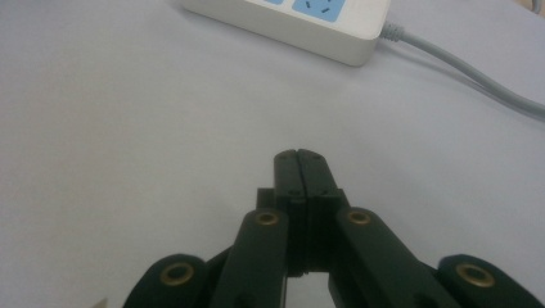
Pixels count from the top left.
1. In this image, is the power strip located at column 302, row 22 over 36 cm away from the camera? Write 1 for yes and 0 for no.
0
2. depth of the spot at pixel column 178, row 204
About 16.8 cm.
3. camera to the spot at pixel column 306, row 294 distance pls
About 15.1 cm.
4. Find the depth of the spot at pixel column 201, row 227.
About 16.3 cm.
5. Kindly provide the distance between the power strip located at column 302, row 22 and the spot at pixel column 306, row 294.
About 18.2 cm.
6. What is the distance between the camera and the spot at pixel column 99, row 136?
About 18.3 cm.
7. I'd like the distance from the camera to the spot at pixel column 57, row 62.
About 20.7 cm.
